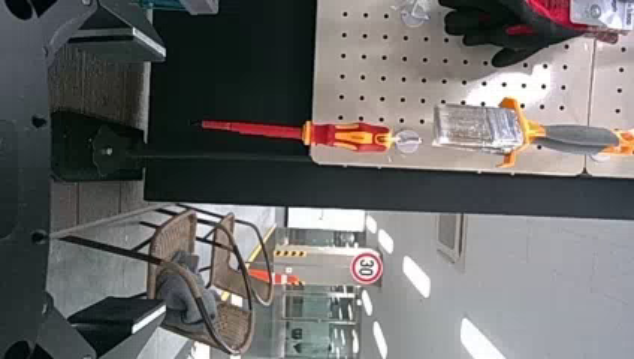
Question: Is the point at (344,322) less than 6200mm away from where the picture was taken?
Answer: Yes.

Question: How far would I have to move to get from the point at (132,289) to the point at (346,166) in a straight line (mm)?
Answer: approx 1627mm

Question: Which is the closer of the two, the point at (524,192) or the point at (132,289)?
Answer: The point at (524,192), by the look of it.

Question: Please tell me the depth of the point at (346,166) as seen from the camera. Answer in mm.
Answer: 491mm.

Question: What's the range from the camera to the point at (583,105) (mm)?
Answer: Looks like 459mm.

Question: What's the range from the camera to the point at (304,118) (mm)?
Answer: The camera is 480mm from the point at (304,118).

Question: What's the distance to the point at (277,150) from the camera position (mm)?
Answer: About 479mm.

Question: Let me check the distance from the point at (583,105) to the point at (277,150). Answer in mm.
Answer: Looks like 444mm.

